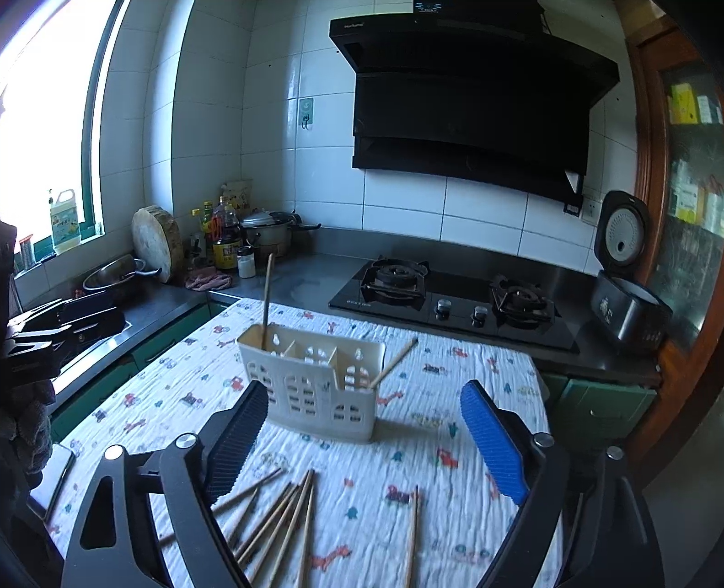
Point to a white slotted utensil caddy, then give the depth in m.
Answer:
[313,387], 0.335 m

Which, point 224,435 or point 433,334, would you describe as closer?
point 224,435

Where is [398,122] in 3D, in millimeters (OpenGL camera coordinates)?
(132, 625, -884)

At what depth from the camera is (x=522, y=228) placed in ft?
3.182

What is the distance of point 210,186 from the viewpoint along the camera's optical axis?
1.081 metres

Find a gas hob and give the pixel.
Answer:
[455,295]

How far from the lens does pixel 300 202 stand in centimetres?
122.5

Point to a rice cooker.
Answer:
(629, 290)

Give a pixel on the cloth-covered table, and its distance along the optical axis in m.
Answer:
(431, 409), 0.435 m

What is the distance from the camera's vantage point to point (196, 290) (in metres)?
0.852

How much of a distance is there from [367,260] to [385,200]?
0.263m

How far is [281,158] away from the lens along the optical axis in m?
1.166

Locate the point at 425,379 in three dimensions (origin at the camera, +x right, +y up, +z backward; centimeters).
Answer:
(12.1, -16.1, -50.7)

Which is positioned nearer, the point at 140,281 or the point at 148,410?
the point at 148,410

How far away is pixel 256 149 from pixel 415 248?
0.896 metres

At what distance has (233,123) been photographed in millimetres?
1088

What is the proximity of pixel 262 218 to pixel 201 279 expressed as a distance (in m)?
0.361

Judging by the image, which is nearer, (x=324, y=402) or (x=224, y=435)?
(x=224, y=435)

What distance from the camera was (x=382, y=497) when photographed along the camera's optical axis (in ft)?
0.946

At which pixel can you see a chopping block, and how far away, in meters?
(157,245), 0.805 meters

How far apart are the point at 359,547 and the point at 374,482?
0.320 ft

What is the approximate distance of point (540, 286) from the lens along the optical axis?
36.46 inches
